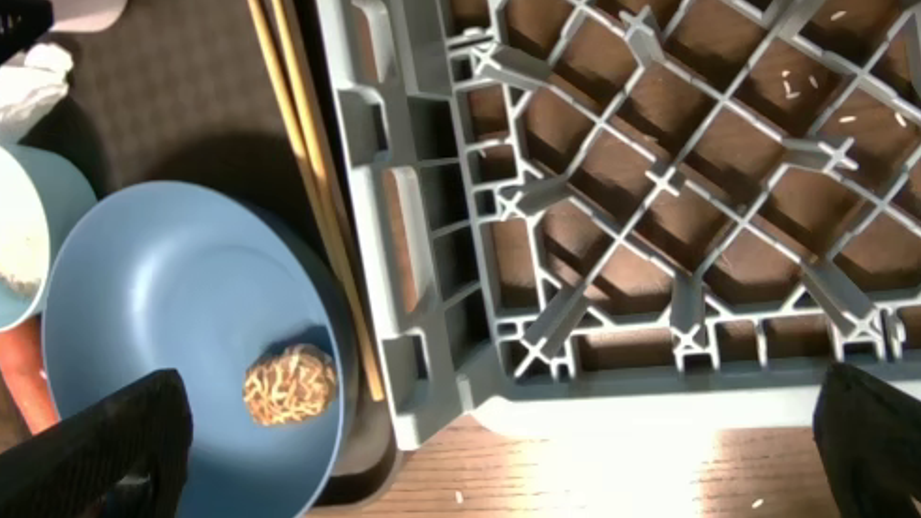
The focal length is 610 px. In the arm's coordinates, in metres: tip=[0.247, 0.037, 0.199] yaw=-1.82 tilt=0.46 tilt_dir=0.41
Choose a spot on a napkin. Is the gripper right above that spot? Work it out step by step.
Napkin: pixel (15, 87)
Going straight down, the gripper lands at: (630, 244)
Error right in the picture: about -0.378 m
Error up in the picture: about 0.079 m
Picture right, in the arm's axes = (cos(yaw), sin(yaw)) = (cos(-1.82), sin(-1.82)) = (-0.247, -0.969)
Picture up, in the arm's axes = (-sin(yaw), cos(yaw)) = (0.969, -0.247)
Move = error right * picture right + error up * picture up = -0.378 * (-0.247, -0.969) + 0.079 * (0.969, -0.247) = (0.170, 0.347) m
Goal = tip + move = (0.247, 0.037) + (0.170, 0.347) = (0.417, 0.384) m
Distance to move = sqrt(0.170^2 + 0.347^2) = 0.386 m
Lined up (within 0.02 m)? 0.386 >= 0.02, so no
